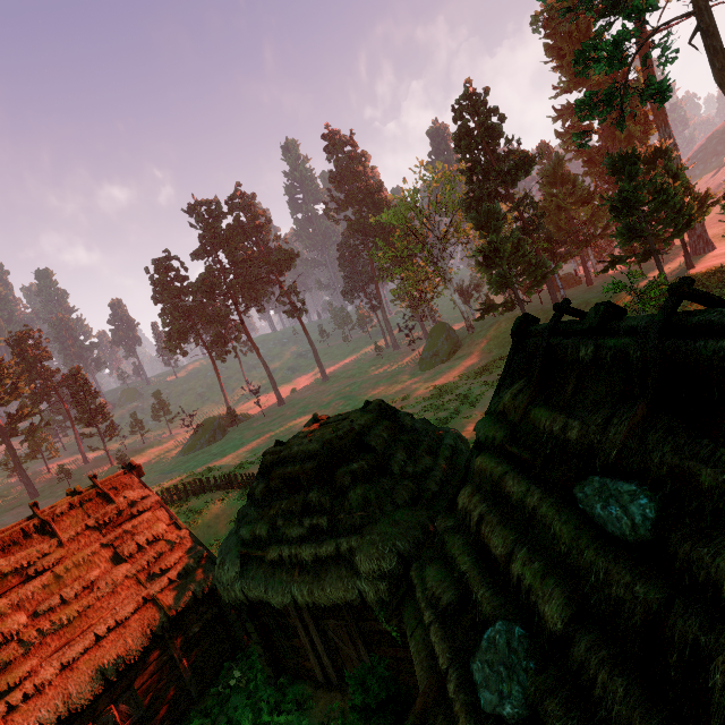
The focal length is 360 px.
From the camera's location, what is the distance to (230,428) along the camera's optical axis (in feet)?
189

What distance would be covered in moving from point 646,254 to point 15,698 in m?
40.1

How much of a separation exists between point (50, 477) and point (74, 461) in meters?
5.94

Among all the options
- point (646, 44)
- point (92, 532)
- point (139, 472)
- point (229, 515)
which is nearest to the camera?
point (92, 532)

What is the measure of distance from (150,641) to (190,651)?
1.84 metres

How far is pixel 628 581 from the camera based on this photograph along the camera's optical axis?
10.6 feet

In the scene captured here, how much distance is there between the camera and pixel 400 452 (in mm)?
10594

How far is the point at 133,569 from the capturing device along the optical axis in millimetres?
12805

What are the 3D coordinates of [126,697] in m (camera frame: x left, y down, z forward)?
(7.33, 10.39, 11.25)

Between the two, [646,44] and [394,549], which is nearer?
[394,549]

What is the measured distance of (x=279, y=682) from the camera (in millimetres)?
10758

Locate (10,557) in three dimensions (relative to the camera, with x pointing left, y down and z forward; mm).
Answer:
(11697, 6498, 12055)

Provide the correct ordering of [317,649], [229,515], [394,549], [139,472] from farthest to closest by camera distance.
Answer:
[229,515] → [139,472] → [317,649] → [394,549]

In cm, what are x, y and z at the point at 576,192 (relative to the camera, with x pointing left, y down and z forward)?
(-2634, -2103, 4472)

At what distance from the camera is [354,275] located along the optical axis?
72812 millimetres

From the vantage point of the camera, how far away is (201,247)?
197 ft

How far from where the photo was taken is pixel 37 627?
10.8m

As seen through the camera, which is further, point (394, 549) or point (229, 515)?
point (229, 515)

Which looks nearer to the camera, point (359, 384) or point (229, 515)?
point (229, 515)

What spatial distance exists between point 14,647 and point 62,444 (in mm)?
82676

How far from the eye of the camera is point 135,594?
12.3m

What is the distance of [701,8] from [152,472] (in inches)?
2482

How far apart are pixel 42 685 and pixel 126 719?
114 inches
